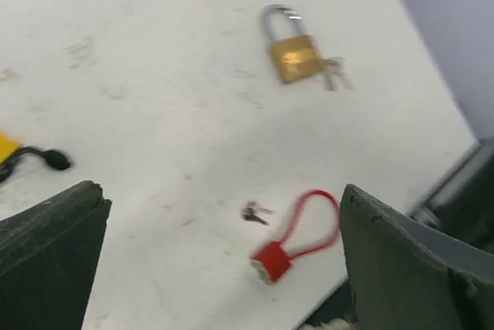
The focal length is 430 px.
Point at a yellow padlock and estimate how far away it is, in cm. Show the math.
Pixel: (295, 55)
Edge pixels: (273, 4), (305, 77)
Apparent span = √((305 − 273)² + (77 − 4)²) = 80 px
True span ≈ 10.6 cm
Distance = focal length × true span / apparent span = 430 × 10.6 / 80 = 57.0 cm
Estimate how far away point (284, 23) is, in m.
0.550
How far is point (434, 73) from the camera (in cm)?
68.7
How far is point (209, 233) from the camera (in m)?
0.427
